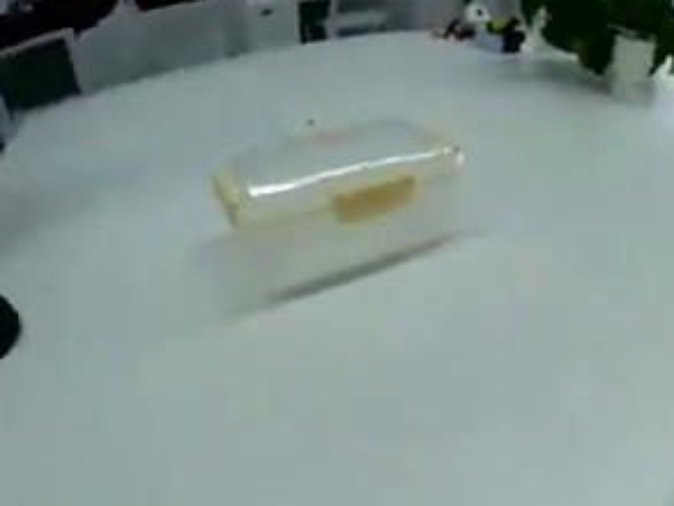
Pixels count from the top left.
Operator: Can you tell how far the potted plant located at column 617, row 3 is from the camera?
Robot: Somewhere near 0.65 m.
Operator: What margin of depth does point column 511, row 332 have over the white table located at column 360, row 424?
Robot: Around 0.04 m deeper.
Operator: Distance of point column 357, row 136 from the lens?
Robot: Depth: 0.39 m.
